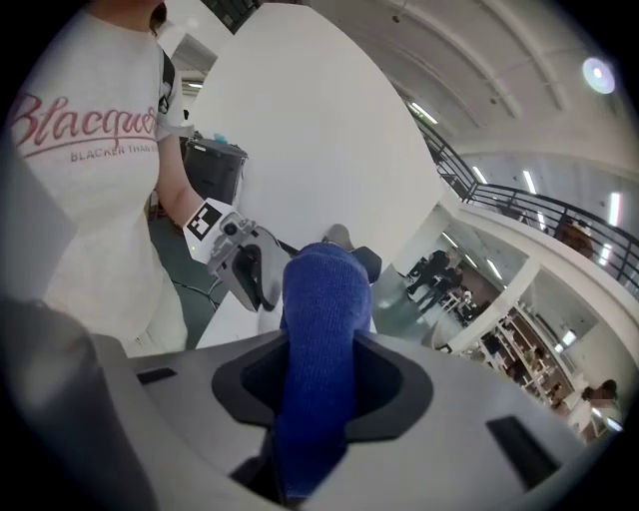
Q1. What's the camera's distance to point [213, 153] (meters)? Round it. Digits only.
A1. 1.0

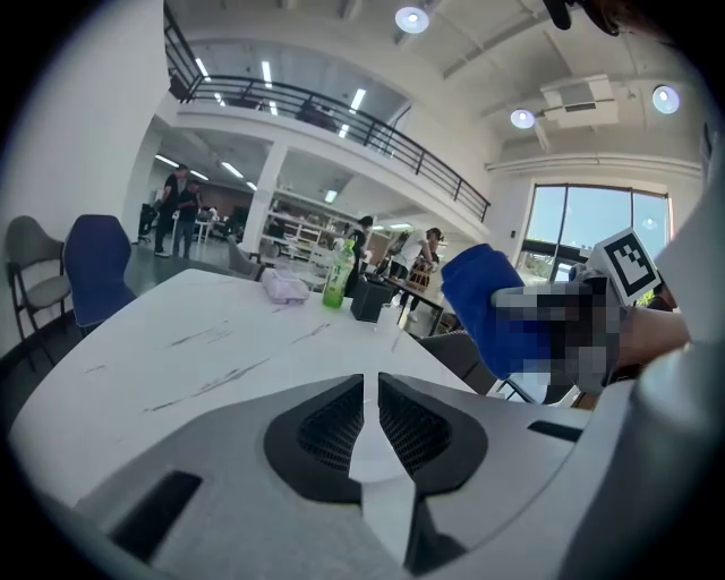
Q2. What's the camera's distance to point [228, 327] (meters)? Round it. Digits only.
A2. 0.3

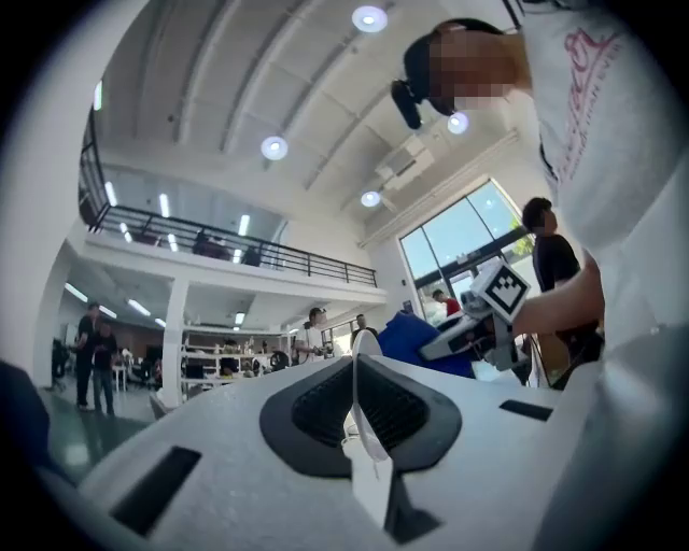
Q3. What's the camera's distance to point [423, 215] (meters)? Round it. Digits only.
A3. 4.9

